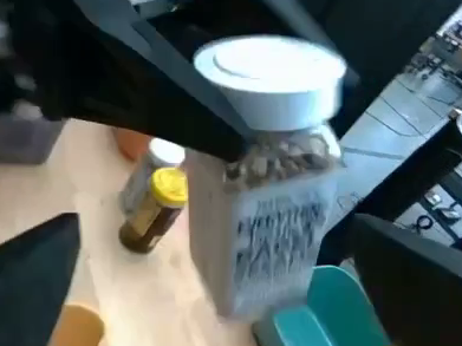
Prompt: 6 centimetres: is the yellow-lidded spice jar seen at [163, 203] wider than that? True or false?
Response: false

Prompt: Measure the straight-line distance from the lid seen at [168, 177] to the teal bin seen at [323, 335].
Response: roughly 30.0 centimetres

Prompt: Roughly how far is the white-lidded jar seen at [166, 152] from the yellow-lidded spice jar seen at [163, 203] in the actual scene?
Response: roughly 7.1 centimetres

